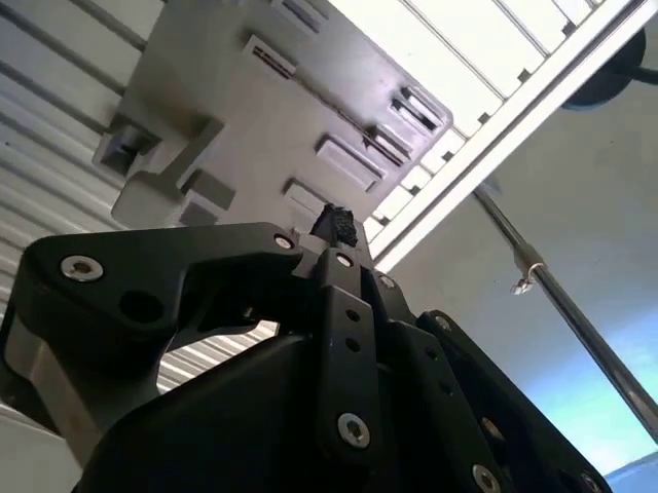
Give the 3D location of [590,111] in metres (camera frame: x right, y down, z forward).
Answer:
(0.724, -0.370, 1.109)

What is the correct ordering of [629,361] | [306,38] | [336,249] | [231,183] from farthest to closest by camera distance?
[629,361]
[231,183]
[306,38]
[336,249]

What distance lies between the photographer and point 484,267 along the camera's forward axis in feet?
4.531

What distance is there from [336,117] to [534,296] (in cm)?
138.1

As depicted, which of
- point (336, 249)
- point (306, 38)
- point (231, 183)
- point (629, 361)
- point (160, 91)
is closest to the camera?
point (336, 249)

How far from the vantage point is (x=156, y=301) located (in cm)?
7.1

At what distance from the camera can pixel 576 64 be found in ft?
0.993

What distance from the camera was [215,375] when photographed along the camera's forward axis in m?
0.069

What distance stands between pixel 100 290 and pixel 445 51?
0.304m

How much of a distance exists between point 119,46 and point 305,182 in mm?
171

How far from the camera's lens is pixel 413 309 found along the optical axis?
147.5 centimetres

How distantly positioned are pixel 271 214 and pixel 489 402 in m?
0.290

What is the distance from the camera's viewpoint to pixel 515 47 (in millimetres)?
297

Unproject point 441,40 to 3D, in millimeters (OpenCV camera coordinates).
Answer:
(83, -150, 295)

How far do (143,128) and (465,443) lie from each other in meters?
0.334

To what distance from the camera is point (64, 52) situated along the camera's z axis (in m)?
0.299

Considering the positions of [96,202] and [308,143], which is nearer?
[308,143]

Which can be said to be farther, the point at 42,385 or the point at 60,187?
the point at 60,187

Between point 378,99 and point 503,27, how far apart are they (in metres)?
0.101

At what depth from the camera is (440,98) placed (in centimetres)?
31.5

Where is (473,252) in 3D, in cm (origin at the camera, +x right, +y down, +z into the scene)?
(48.3, 2.2, 134.7)

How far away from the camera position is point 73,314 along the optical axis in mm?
63

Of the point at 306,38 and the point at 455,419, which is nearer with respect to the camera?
the point at 455,419
